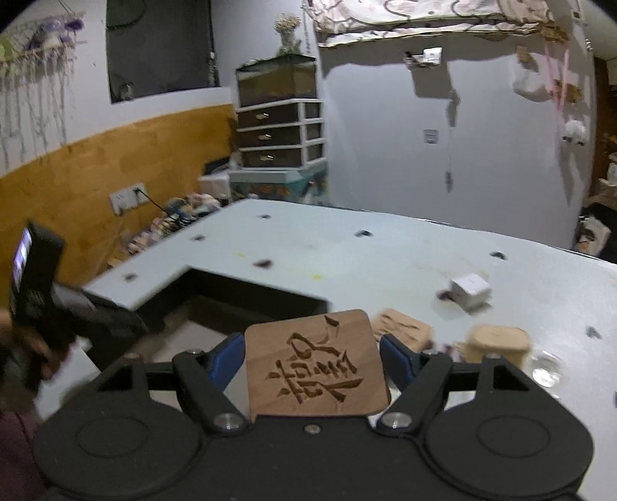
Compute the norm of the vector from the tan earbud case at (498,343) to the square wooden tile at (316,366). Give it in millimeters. approx. 210 mm
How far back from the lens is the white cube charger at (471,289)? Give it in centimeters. approx. 32.0 cm
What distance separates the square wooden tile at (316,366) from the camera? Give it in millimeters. approx. 113 mm
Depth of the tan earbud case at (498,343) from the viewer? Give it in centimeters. approx. 22.6 cm
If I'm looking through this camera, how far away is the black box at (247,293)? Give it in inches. approx. 12.2 in
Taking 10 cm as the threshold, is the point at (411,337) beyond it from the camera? yes
